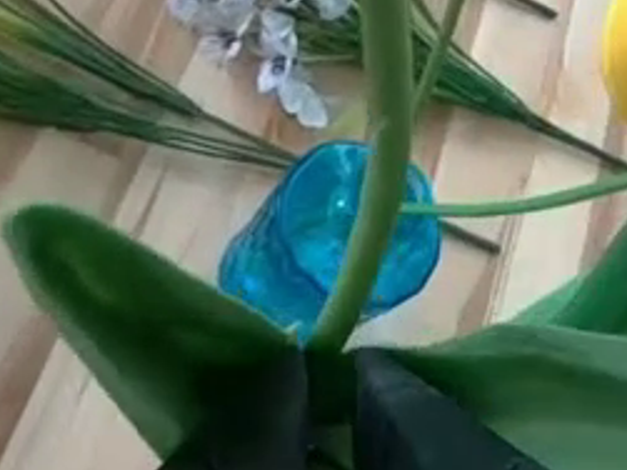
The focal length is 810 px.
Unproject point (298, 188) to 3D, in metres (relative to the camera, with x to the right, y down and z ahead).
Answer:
(-0.006, -0.016, 0.285)

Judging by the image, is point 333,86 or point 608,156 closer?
point 333,86

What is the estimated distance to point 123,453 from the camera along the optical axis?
0.313 meters

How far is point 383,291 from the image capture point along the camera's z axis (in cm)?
28.8

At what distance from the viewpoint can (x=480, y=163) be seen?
16.68 inches

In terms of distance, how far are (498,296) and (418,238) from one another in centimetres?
12.7

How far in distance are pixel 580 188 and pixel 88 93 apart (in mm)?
254

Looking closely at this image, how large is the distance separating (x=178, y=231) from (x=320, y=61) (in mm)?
113

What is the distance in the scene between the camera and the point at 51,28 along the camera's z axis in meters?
0.355

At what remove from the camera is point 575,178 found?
0.443m

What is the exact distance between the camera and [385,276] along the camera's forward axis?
0.286 meters

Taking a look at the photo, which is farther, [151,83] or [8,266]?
[151,83]

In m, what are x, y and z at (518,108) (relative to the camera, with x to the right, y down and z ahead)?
(0.106, -0.066, 0.431)

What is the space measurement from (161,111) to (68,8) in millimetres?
65

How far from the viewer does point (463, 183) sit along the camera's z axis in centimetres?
41.5

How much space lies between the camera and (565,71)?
468mm

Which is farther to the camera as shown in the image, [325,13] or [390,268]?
[325,13]

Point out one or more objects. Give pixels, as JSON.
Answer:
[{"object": "tulip stem", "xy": [373, 93]}]
